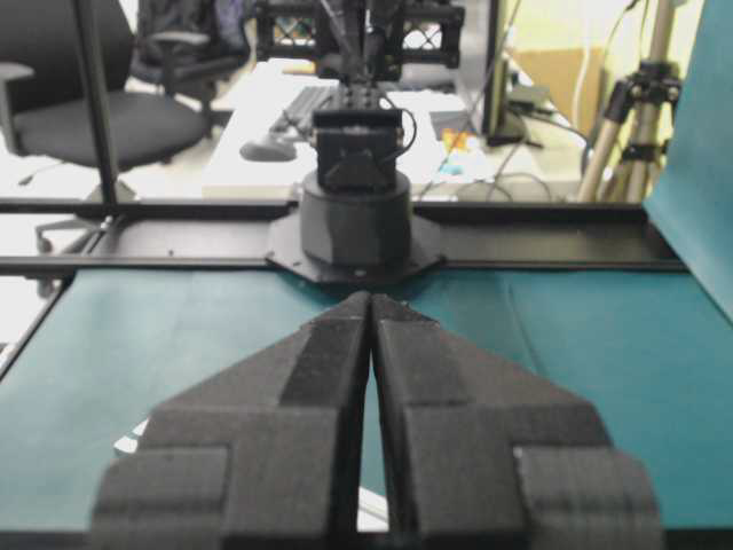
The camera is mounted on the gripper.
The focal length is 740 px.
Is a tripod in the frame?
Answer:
yes
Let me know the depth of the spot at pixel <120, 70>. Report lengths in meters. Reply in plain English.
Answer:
The estimated depth of the spot at pixel <120, 70> from the camera is 2.483 m.
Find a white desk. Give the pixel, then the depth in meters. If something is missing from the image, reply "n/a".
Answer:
<269, 127>, 1.414 m
